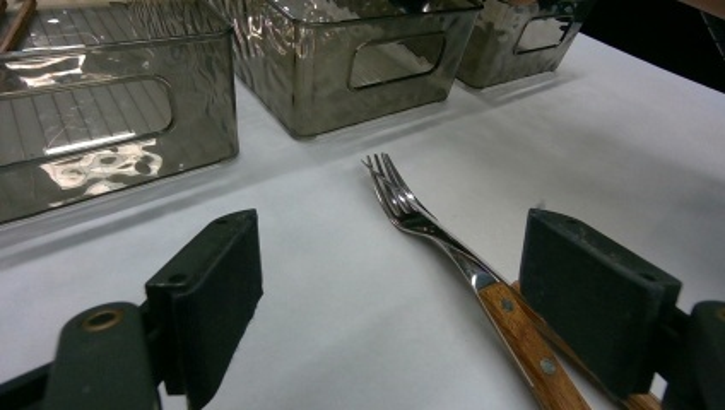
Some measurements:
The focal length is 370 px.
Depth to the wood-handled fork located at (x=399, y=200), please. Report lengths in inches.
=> 8.5 in from the camera.
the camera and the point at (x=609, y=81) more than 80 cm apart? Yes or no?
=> no
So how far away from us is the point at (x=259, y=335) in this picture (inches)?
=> 6.0 in from the camera.
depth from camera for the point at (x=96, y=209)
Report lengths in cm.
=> Close to 18.3 cm.
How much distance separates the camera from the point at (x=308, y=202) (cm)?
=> The point at (x=308, y=202) sits about 21.0 cm away.
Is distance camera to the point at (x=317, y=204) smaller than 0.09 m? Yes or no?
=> no
